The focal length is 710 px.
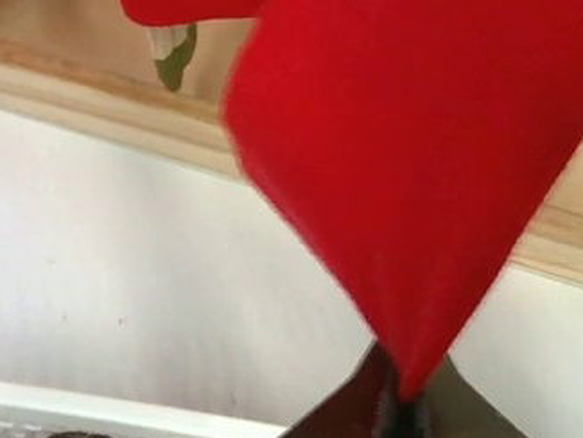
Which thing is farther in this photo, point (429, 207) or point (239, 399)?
point (239, 399)

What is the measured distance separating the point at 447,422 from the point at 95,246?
0.351m

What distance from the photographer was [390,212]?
0.109m

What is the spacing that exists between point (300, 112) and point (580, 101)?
53 millimetres

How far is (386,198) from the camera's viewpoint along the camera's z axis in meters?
0.109

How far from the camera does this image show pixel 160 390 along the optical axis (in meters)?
0.375

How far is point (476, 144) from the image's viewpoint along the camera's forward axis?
3.74 inches

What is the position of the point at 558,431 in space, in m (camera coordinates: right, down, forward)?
(0.142, 0.114, 0.356)

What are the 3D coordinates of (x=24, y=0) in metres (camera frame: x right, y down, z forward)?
(-0.170, -0.140, 0.493)

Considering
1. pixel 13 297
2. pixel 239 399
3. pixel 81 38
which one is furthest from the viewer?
pixel 81 38

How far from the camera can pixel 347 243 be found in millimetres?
116

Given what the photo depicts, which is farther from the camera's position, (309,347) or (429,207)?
(309,347)

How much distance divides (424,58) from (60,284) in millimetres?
341

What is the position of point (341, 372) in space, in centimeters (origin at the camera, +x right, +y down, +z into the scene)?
(2.7, 8.2, 37.6)

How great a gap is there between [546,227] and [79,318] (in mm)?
253

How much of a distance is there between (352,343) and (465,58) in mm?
302

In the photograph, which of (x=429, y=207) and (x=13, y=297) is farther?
(x=13, y=297)

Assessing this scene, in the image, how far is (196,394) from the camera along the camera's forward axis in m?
0.374

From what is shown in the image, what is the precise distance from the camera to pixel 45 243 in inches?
16.41

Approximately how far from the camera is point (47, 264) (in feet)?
1.347

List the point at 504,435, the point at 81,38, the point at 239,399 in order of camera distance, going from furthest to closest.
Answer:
the point at 81,38, the point at 239,399, the point at 504,435

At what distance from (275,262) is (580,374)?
0.183m

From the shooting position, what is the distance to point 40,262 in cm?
41.1
